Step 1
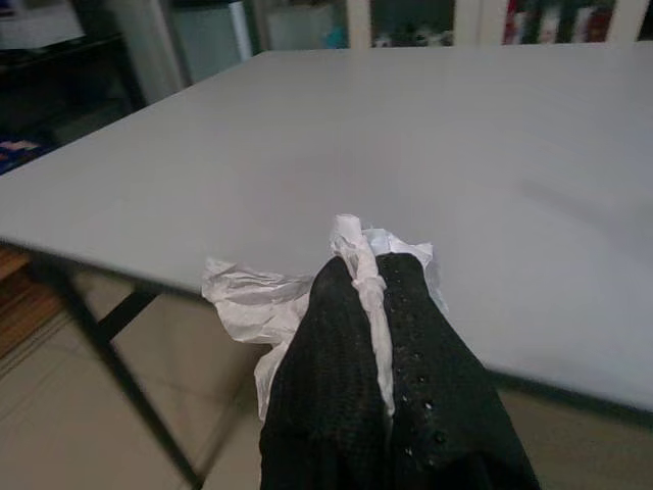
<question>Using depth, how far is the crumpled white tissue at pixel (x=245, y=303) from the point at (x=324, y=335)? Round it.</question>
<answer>Close to 5 cm.</answer>
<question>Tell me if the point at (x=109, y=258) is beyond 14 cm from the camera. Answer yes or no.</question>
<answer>yes</answer>
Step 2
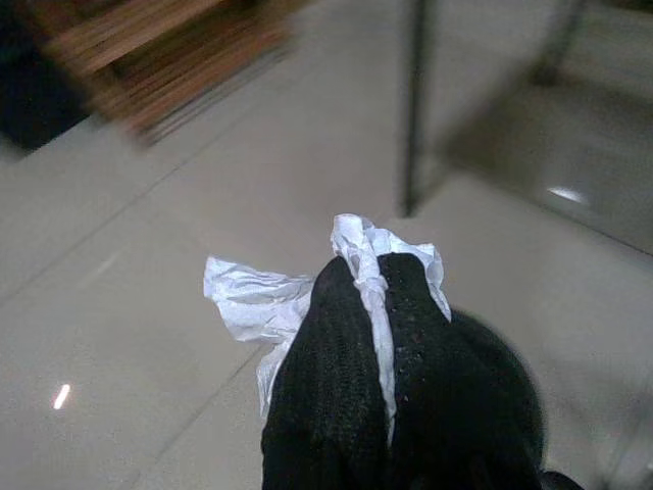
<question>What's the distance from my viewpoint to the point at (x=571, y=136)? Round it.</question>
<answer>96 cm.</answer>
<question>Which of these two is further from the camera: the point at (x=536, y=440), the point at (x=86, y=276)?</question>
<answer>The point at (x=86, y=276), I'd say.</answer>
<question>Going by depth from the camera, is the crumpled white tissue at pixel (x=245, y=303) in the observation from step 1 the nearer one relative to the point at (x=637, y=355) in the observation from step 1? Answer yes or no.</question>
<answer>yes</answer>
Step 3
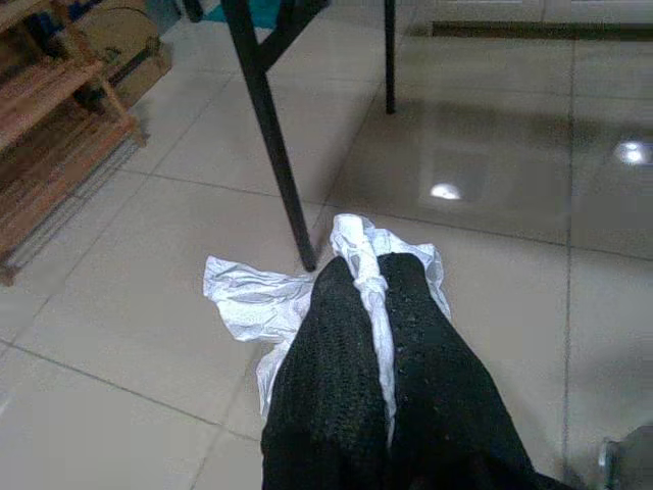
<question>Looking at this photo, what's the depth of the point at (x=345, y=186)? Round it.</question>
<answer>The point at (x=345, y=186) sits about 103 cm away.</answer>
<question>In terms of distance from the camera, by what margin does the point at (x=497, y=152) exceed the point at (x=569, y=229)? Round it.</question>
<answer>The point at (x=497, y=152) is farther by 14 cm.</answer>
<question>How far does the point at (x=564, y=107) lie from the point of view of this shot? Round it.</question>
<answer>Its depth is about 111 cm.</answer>
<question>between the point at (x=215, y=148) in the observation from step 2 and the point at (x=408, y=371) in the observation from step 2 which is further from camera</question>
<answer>I'd go with the point at (x=215, y=148) in the observation from step 2.</answer>
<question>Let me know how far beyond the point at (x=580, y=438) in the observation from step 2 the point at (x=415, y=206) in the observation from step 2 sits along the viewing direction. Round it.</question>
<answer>I'd say 28 cm.</answer>
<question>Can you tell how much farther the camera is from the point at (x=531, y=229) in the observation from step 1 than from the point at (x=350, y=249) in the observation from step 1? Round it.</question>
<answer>22 cm more distance.</answer>
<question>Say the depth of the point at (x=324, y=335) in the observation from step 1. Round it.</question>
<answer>7 cm from the camera.</answer>
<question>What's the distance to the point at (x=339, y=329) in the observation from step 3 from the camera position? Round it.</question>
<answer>Somewhere near 6 cm.</answer>
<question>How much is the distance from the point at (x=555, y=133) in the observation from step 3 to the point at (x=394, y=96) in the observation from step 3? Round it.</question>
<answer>Straight line: 43 cm.</answer>
